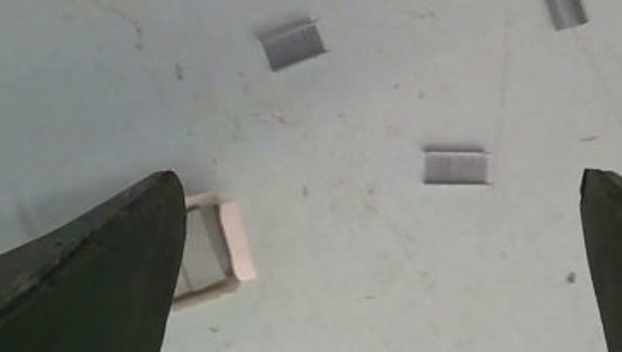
depth from camera for point <163, 134>
(Unit: cm) Reply in plain English. Looks like 26.8cm.
How far is point <200, 23> from me, looking through this camera? (Unit: cm) Reply in plain English. Point <200, 23> sits about 27.2cm away.
Is point <11, 328> or is point <147, 113> the farther one from the camera? Reply in plain English. Point <147, 113> lies farther out.
how far is point <200, 23> from point <381, 113> in real life
(Unit: cm) Reply in plain English. ~7.6cm
At what distance from the camera does point <381, 113> appear? (Unit: cm) Reply in plain English. Its depth is about 28.4cm.
What is the Euclidean distance between point <359, 106> and point <163, 134>? (Unit: cm) Reply in plain English. Roughly 7.3cm in a straight line.
